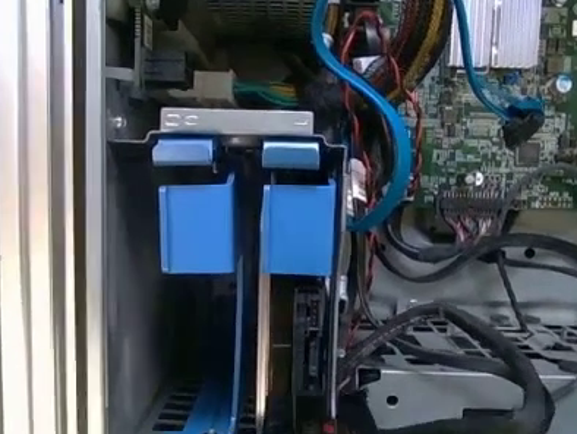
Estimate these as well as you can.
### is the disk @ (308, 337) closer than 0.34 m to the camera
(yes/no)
yes

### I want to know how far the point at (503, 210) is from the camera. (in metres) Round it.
0.30 m

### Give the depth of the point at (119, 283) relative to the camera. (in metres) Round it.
0.18 m

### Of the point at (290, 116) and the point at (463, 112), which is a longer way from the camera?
the point at (463, 112)

